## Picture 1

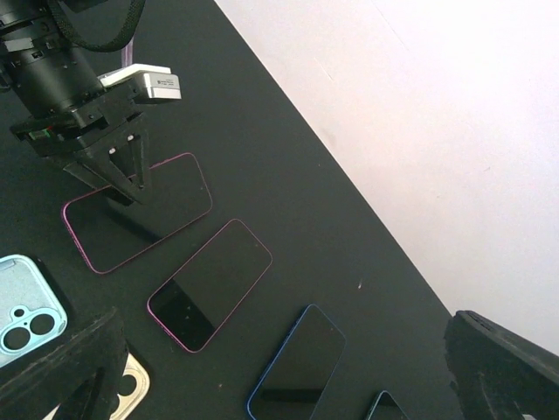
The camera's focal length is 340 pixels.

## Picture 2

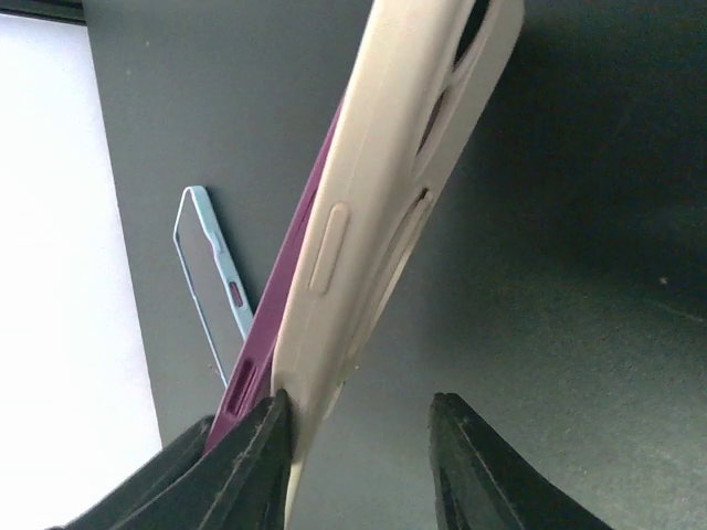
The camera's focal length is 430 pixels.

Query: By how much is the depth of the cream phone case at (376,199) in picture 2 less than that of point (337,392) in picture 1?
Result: 0.333m
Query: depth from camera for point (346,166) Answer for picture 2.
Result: roughly 0.067m
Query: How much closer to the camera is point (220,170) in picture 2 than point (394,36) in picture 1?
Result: 0.145m
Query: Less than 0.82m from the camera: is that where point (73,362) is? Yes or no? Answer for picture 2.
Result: yes
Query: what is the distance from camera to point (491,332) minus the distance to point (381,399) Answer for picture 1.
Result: roughly -0.348m
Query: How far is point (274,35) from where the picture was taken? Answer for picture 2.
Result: roughly 0.218m
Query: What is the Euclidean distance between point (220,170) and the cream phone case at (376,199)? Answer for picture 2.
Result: roughly 0.255m
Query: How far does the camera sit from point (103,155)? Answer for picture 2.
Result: roughly 0.629m
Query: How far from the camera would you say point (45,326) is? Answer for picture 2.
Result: roughly 0.592m
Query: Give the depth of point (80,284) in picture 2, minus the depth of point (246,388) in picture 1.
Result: 0.271m
